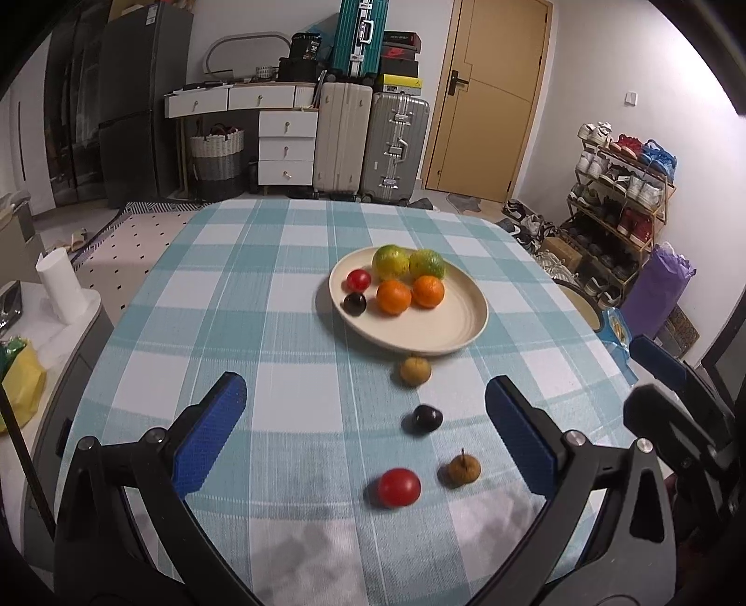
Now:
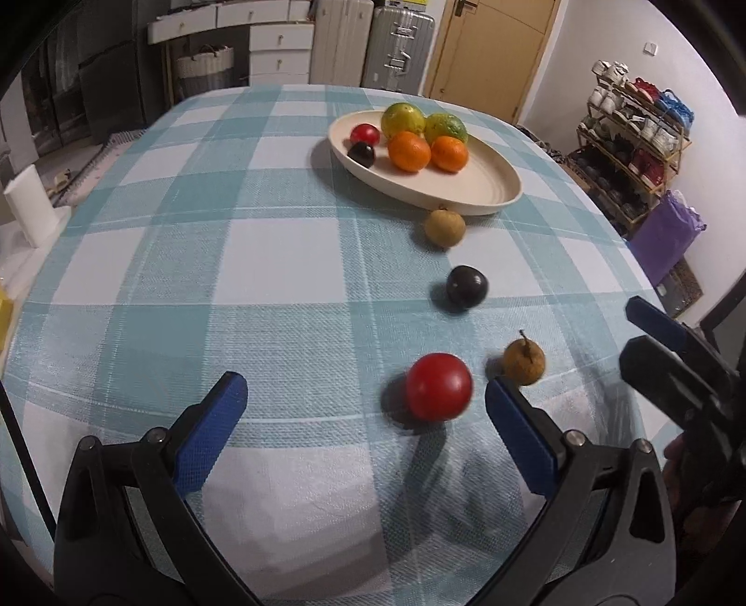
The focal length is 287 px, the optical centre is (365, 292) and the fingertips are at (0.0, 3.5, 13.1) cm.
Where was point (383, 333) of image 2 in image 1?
[366, 451]
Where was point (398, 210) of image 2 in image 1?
[383, 354]
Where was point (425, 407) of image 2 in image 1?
[389, 501]
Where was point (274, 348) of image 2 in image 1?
[295, 461]
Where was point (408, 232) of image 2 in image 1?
[388, 373]
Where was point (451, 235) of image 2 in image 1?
[419, 378]
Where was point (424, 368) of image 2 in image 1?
[389, 477]
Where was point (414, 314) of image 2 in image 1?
[388, 438]
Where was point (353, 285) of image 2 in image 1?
[347, 418]
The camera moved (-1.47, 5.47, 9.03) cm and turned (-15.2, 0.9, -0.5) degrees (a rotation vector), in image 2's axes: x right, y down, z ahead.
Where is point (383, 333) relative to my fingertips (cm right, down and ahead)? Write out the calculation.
Same point in image 1: (366, 451)
Lens distortion: too large to triangulate
Depth by eye ≈ 16.9 cm
Right of the camera = (x − centre x) × depth ÷ focal length = (383 − 365) × 16.9 ÷ 287 = 1.1 cm
Down from the camera = (y − centre y) × depth ÷ focal length = (333 − 292) × 16.9 ÷ 287 = 2.4 cm
Offset = (right, down, depth) − fingertips = (1.1, 2.4, 16.9) − (0.0, 3.5, 13.1) = (1.1, -1.1, 3.8) cm
Between the fingers? no
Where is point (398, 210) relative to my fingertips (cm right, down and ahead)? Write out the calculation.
Same point in image 1: (383, 354)
Lens distortion: small
With the camera's turn undone = (383, 354) rotated by (15.2, -0.9, 0.5) degrees = (378, 277)
Parallax in y = 277 − 210 = 67 px
Pixels from centre = 277 − 292 = -15 px
Depth = (focal length × move down − pixels from centre × move ahead) ÷ parallax = (287 × 5.47 − (-15) × 9.03) ÷ 67 = (1569.89 − (-135.45)) ÷ 67 = 1705.34 ÷ 67 = 25.5 cm
Right of the camera ≈ 3.0 cm
Down from the camera ≈ -7.4 cm
Offset = (right, down, depth) − fingertips = (3.0, -7.4, 25.5) − (0.0, 3.5, 13.1) = (3.0, -10.9, 12.4) cm
Between the fingers? no
